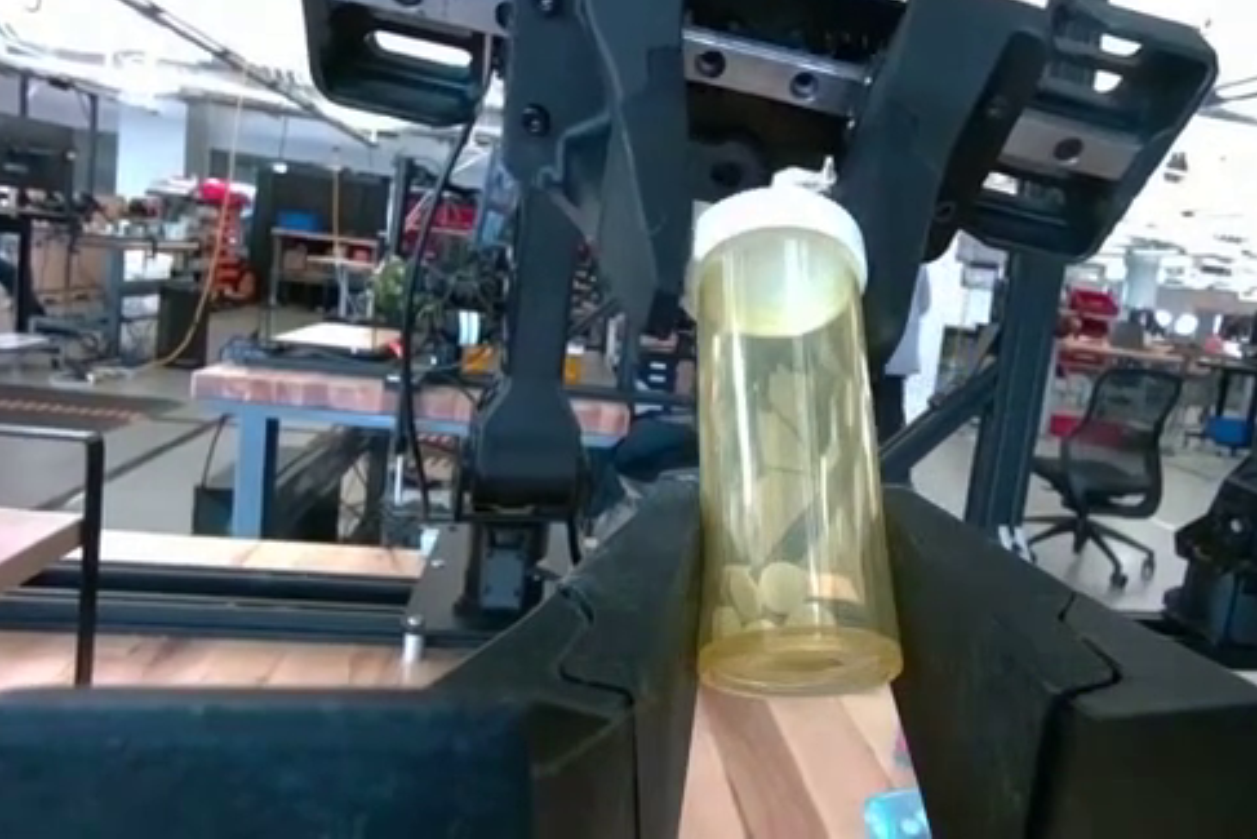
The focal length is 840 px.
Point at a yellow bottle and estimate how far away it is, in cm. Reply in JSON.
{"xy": [791, 437], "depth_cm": 9.9}
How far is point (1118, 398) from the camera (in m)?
3.82
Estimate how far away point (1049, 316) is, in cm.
60.9
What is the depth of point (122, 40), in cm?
434.5
